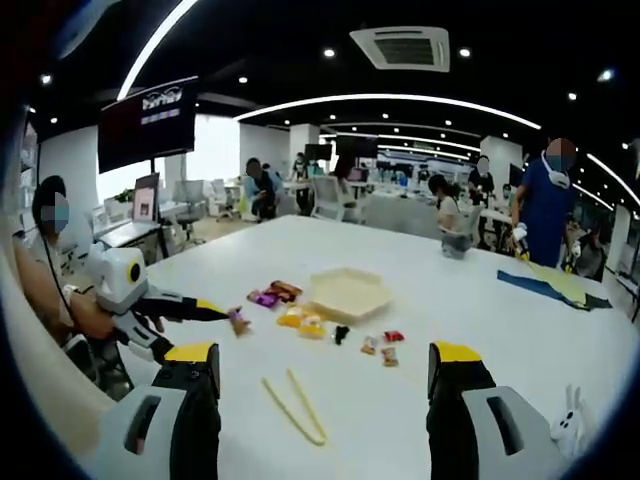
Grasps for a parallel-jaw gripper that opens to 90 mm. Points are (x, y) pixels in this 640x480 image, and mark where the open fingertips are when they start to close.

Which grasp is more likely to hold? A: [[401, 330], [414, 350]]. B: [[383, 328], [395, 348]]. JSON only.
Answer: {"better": "B", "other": "slips"}

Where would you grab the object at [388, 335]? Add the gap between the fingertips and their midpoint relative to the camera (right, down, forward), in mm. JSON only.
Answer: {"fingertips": [[388, 327], [401, 348]], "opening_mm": 64, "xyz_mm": [142, 182, 382]}

